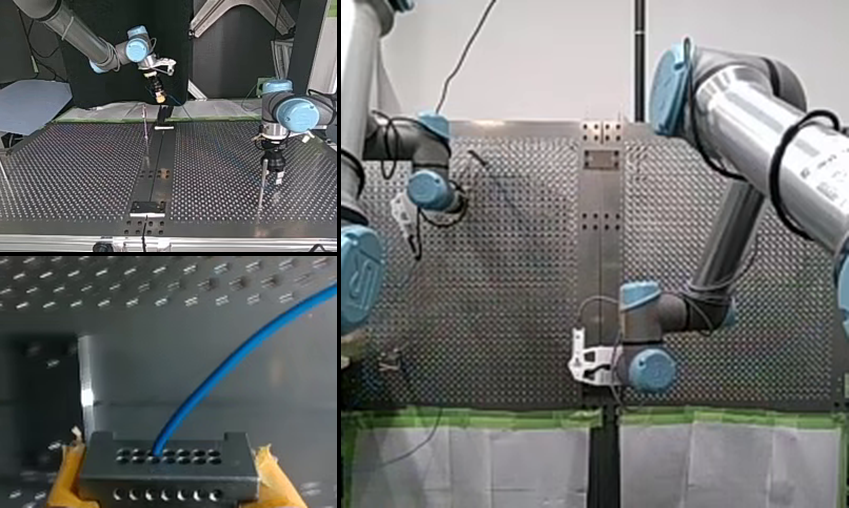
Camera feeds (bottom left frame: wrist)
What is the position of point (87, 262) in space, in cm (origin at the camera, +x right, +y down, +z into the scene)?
(-5.4, -8.0, 33.5)

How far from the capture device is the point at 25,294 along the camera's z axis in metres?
0.347

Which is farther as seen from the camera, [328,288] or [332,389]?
[332,389]

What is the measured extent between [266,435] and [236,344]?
0.063m

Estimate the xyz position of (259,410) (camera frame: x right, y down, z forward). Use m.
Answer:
(0.060, 0.019, 0.326)

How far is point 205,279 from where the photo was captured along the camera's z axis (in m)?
0.322

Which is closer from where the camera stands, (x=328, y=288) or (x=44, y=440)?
(x=328, y=288)

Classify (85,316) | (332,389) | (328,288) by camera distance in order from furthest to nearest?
(85,316) → (332,389) → (328,288)

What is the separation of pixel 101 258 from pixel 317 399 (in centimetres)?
16.8

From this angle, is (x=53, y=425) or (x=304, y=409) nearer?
(x=304, y=409)

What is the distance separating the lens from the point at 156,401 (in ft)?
1.112

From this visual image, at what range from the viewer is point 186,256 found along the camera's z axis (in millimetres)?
322

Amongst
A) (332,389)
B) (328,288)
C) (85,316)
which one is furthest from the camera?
(85,316)

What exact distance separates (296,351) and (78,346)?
144mm

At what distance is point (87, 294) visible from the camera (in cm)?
33.8

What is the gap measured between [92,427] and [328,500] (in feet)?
0.542

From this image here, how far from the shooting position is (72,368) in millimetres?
344

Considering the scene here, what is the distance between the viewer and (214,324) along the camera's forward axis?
325 millimetres

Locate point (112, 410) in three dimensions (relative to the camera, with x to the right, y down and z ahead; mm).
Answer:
(-39, 20, 346)

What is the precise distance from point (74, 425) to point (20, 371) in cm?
5.4

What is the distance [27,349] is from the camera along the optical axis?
350 mm

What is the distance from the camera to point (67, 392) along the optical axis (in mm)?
347

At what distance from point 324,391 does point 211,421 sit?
74 millimetres
